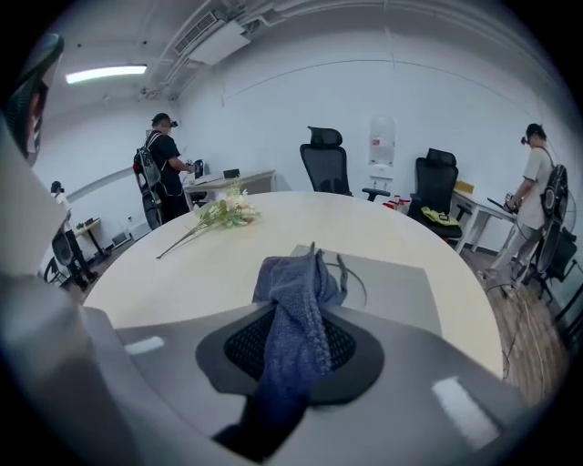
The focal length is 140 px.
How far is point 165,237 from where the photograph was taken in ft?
1.19

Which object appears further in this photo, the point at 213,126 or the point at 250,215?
the point at 213,126

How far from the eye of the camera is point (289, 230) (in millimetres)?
348

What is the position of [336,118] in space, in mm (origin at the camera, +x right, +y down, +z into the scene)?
(521, -1350, 1311)

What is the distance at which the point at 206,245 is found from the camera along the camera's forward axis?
0.31 metres

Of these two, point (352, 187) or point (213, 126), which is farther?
point (213, 126)

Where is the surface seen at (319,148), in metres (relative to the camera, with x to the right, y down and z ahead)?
(0.206, -0.648, 0.954)

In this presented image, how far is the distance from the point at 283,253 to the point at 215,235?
0.21 metres

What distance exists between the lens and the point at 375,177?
4.039 ft

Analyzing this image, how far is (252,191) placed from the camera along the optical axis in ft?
7.52

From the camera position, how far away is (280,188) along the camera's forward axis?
2.09 metres

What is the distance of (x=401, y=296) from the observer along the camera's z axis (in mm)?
159

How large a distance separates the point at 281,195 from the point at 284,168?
145.9 cm

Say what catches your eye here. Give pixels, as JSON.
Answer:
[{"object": "blue cloth", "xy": [296, 299]}]

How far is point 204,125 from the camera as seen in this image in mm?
2066

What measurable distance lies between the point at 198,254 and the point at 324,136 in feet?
3.75

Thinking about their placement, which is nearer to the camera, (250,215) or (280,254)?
(280,254)

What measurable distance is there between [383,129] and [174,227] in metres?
1.75
